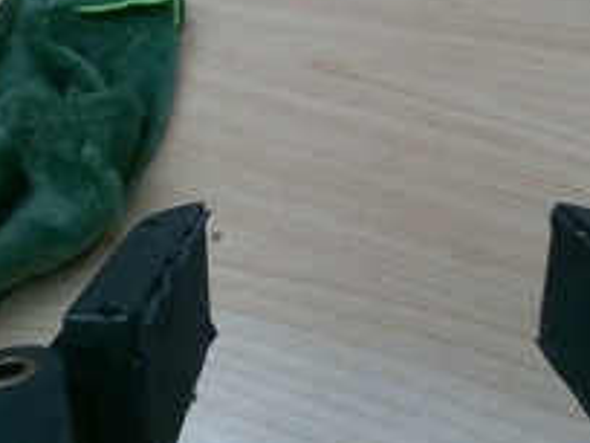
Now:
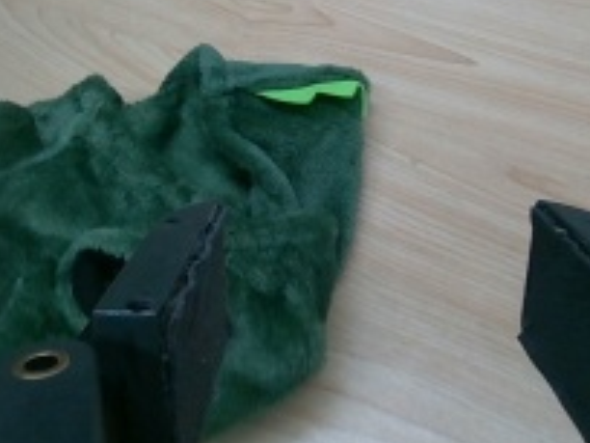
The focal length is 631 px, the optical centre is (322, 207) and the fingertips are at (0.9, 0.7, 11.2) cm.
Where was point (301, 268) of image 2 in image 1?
[99, 130]
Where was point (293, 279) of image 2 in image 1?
[90, 140]
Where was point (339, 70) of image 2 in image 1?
out of view
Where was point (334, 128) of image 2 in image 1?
[144, 31]
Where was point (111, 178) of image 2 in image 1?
out of view
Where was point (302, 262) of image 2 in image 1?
[100, 126]
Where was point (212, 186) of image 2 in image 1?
[33, 93]
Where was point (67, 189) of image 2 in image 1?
out of view
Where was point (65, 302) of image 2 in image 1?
out of view
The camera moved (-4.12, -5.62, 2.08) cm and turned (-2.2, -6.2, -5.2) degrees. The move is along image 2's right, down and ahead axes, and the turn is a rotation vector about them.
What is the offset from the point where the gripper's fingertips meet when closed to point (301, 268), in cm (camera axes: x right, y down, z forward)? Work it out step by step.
Same point in image 1: (99, 130)
Lens distortion: small
Corrected for the turn = (99, 130) rotated by (2.2, 6.2, 5.2) degrees = (181, 92)
Disparity in y = 92 - 268 = -176 px
Pixels from centre = 92 - 207 = -115 px
Depth = (focal length · move down - pixels from centre · move ahead) / disparity = (631 · (-5.62) - (-115) · 2.08) / (-176) = (-3546.22 - (-239.2)) / (-176) = -3307.02 / (-176) = 18.8 cm
Right of the camera = (x - centre x) · depth / focal length = (301 - 322) · 18.8 / 631 = -0.6 cm
Down from the camera = (y - centre y) · depth / focal length = (268 - 207) · 18.8 / 631 = 1.8 cm
Offset = (right, down, depth) - fingertips = (-0.6, 1.8, 18.8) - (0.9, 0.7, 11.2) = (-1.5, 1.1, 7.6) cm
Between the fingers? no
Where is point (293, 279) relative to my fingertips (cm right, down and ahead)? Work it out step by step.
Same point in image 1: (90, 140)
Lens distortion: small
Corrected for the turn = (90, 140) rotated by (2.2, 6.2, 5.2) degrees = (172, 101)
Disparity in y = 101 - 279 = -178 px
Pixels from centre = 101 - 207 = -106 px
Depth = (focal length · move down - pixels from centre · move ahead) / disparity = (631 · (-5.62) - (-106) · 2.08) / (-178) = (-3546.22 - (-220.48)) / (-178) = -3325.74 / (-178) = 18.7 cm
Right of the camera = (x - centre x) · depth / focal length = (293 - 322) · 18.7 / 631 = -0.9 cm
Down from the camera = (y - centre y) · depth / focal length = (279 - 207) · 18.7 / 631 = 2.1 cm
Offset = (right, down, depth) - fingertips = (-0.9, 2.1, 18.7) - (0.9, 0.7, 11.2) = (-1.8, 1.4, 7.5) cm
Between the fingers? no
